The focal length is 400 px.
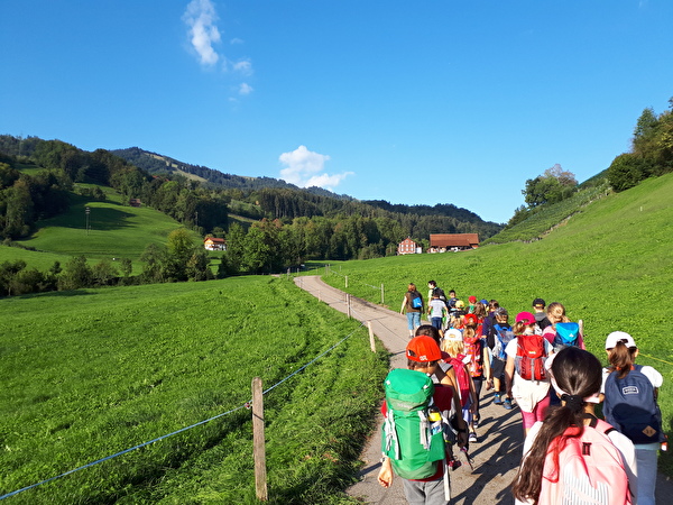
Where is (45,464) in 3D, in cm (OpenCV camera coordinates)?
(-538, 391, 734)

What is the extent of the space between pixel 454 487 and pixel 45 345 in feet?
71.7

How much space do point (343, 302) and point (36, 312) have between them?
87.6 ft

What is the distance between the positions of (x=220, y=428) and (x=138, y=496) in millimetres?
2386

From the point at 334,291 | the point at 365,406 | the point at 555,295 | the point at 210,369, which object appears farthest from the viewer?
the point at 334,291

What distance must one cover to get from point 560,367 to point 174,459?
22.9ft

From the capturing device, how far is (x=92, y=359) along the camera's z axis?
17141 mm

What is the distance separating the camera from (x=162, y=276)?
66.3 meters

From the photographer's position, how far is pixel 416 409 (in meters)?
3.36

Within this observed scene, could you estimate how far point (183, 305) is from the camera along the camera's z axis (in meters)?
30.2

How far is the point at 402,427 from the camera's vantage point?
135 inches

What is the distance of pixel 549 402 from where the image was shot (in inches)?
221

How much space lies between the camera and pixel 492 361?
8758mm

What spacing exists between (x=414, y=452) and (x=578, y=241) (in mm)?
33570

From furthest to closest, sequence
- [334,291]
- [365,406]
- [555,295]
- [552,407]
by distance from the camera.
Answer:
[334,291], [555,295], [365,406], [552,407]

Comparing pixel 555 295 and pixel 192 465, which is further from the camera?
pixel 555 295

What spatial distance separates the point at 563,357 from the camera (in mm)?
2648

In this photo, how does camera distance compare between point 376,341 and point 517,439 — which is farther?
point 376,341

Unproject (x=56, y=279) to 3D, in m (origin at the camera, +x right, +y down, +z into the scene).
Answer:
(-39.60, 3.89, 56.22)

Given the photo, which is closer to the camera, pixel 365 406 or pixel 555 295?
pixel 365 406

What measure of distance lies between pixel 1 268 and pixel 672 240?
68388 millimetres

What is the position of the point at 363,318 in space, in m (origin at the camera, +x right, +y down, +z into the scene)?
(1.47, 3.50, 21.19)

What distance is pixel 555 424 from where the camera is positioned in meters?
2.31
